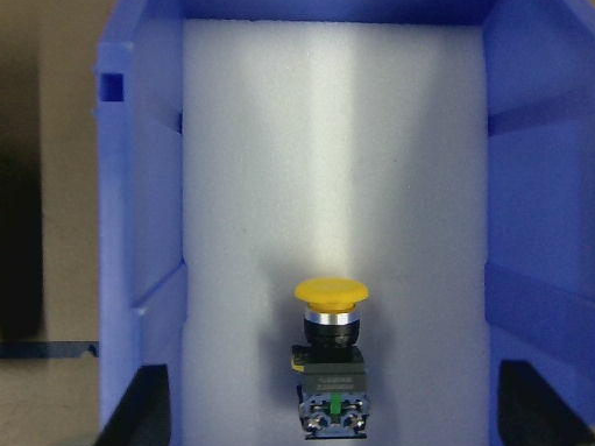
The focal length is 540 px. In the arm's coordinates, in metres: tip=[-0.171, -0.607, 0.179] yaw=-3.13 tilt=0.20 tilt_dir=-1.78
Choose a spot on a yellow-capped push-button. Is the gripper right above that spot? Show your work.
Yellow-capped push-button: pixel (331, 296)
Where the gripper would land: (305, 311)
Gap right in the image ≈ 0.013 m
Gap up in the image ≈ 0.008 m
Image right, in the arm's axes = (cos(yaw), sin(yaw)) = (cos(-3.13), sin(-3.13)) = (-1.000, -0.012)
Image up, in the arm's axes = (-sin(yaw), cos(yaw)) = (0.012, -1.000)
Move = gap right × image right + gap up × image up = 0.013 × (-1.000, -0.012) + 0.008 × (0.012, -1.000) = (-0.013, -0.008) m
Target = tip + move = (-0.171, -0.607) + (-0.013, -0.008) = (-0.184, -0.615) m
Distance to move = √((-0.013)² + (-0.008)²) = 0.015 m
Lined up (within 0.02 m)? 0.015 < 0.02, so yes
